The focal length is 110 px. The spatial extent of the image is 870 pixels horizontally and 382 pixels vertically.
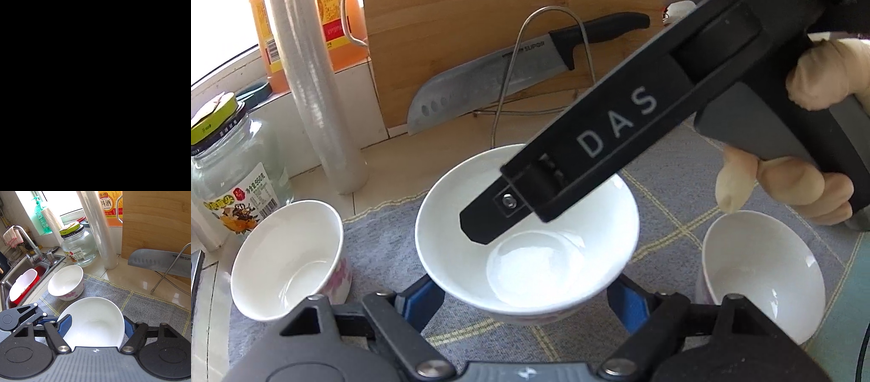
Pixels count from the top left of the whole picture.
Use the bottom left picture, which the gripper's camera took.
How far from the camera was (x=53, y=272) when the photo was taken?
44.2cm

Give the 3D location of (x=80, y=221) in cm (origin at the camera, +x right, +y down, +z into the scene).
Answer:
(-6.3, -27.7, 40.2)

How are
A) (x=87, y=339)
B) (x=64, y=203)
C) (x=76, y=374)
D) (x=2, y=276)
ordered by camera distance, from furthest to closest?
(x=2, y=276)
(x=64, y=203)
(x=87, y=339)
(x=76, y=374)

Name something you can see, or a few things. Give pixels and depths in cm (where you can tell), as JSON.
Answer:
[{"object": "knife", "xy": [163, 261], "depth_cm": 18.3}, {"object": "sink", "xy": [26, 267], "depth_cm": 82.4}, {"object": "glass jar", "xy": [78, 250]}]

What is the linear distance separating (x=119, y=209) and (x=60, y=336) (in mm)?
321

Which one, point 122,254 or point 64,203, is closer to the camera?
point 122,254

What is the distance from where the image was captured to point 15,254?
3.033ft

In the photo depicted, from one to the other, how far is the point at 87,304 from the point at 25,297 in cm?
36.1

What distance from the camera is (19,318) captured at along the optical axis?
13.6 centimetres

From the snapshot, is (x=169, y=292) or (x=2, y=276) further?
(x=2, y=276)

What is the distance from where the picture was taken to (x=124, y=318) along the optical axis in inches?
4.68

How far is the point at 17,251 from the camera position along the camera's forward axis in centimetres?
97.6

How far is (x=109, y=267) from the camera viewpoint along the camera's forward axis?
1.086ft

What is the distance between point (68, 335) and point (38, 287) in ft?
1.108

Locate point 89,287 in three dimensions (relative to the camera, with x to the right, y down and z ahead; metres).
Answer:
(-0.016, 0.003, 0.312)

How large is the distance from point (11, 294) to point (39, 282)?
0.219 m

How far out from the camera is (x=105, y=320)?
0.146 m

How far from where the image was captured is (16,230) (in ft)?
1.433
